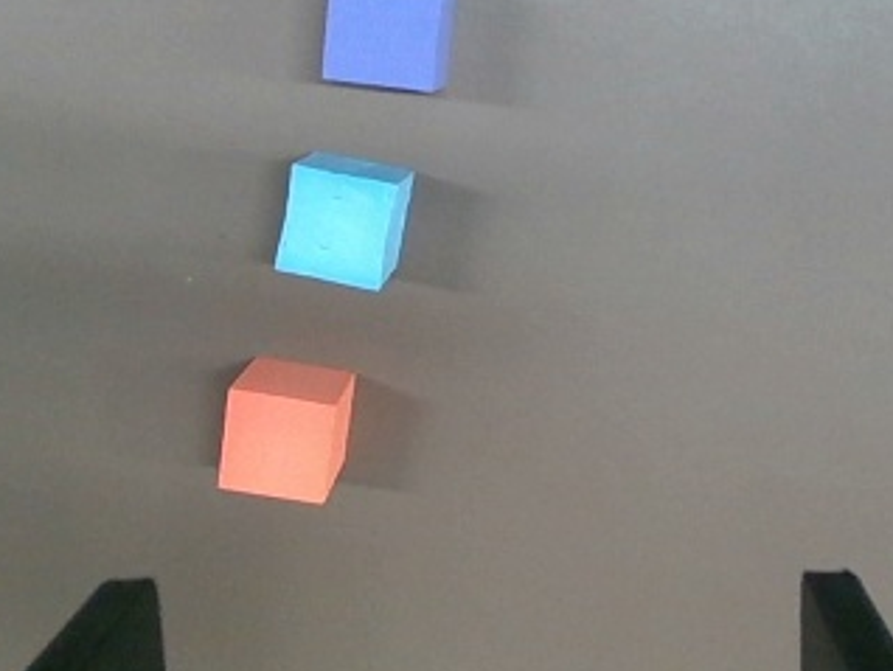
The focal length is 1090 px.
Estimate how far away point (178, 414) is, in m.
0.677
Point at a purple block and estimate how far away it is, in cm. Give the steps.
Position in the image: (388, 29)
Endpoints: (323, 23), (451, 38)
Size in pixels = sqrt((451 - 323)^2 + (38 - 23)^2) = 129 px
Actual size: about 6.8 cm
Distance from the camera = focal length * actual size / size in pixels = 1090 * 6.8 / 129 = 57.5 cm
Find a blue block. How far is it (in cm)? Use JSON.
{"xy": [344, 223], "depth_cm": 58.9}
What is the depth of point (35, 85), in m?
0.646
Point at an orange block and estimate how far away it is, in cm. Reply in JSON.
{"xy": [287, 430], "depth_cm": 61.2}
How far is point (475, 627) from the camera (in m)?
0.695
